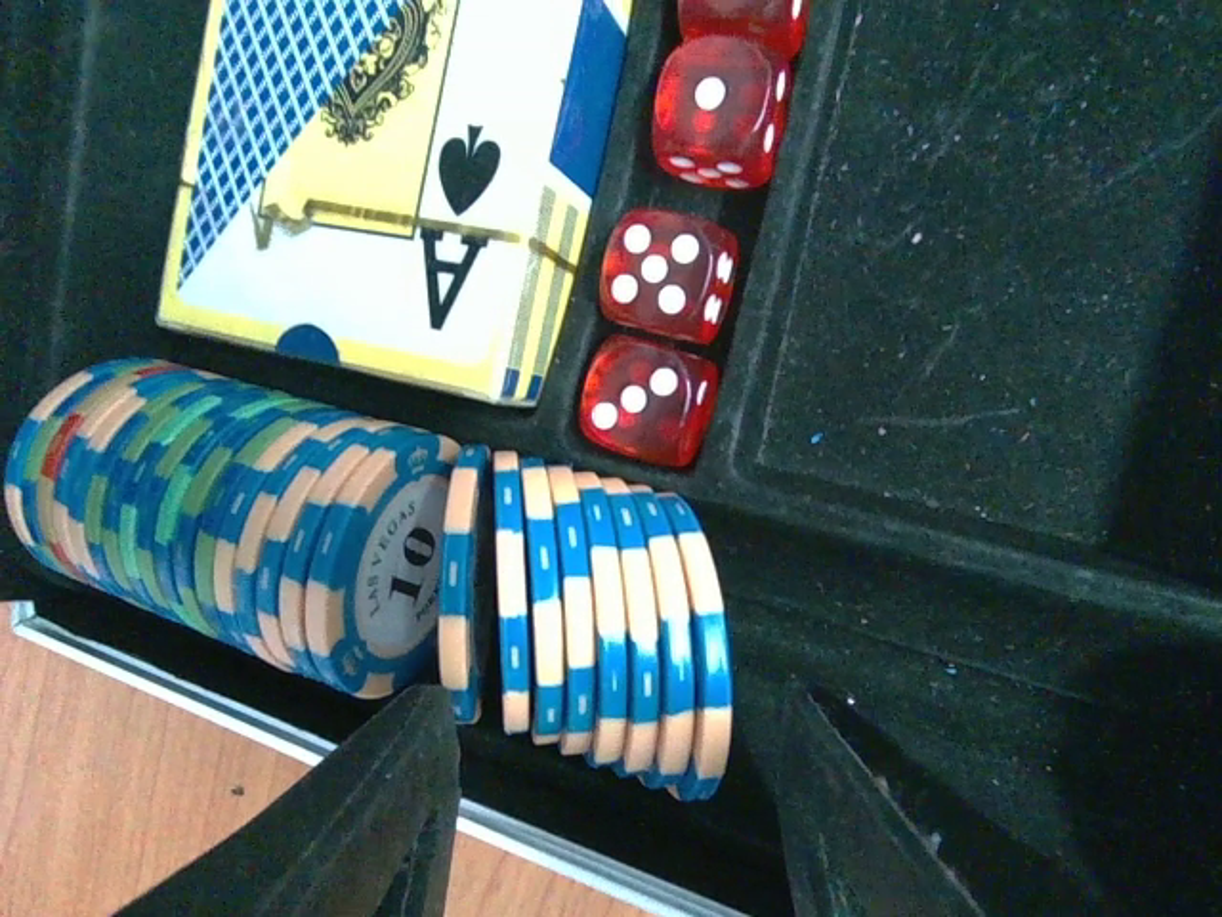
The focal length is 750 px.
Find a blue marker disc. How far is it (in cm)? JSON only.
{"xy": [711, 635], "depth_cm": 8.5}
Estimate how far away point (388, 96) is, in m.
0.10
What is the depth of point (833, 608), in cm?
11.0
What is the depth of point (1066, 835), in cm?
10.0
